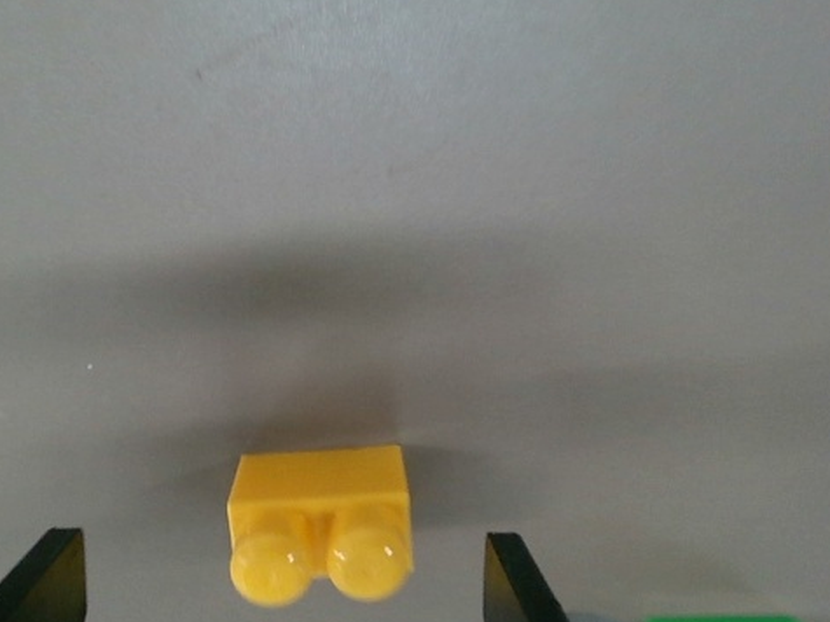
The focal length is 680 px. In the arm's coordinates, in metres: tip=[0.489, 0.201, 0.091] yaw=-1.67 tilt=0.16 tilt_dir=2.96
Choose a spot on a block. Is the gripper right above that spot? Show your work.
Block: pixel (311, 514)
Going straight down, the gripper lands at: (306, 392)
Gap right in the picture ~ 0.003 m
Gap up in the picture ~ -0.028 m
Picture right, in the arm's axes = (cos(yaw), sin(yaw)) = (cos(-1.67), sin(-1.67)) = (-0.099, -0.995)
Picture up, in the arm's axes = (-sin(yaw), cos(yaw)) = (0.995, -0.099)
Move = gap right * picture right + gap up * picture up = 0.003 * (-0.099, -0.995) + (-0.028) * (0.995, -0.099) = (-0.028, 0.000) m
New position = tip + move = (0.489, 0.201) + (-0.028, 0.000) = (0.461, 0.201) m
Distance to move = sqrt((-0.028)**2 + 0.000**2) = 0.028 m
Lined up (within 0.02 m)? 0.028 >= 0.02, so no
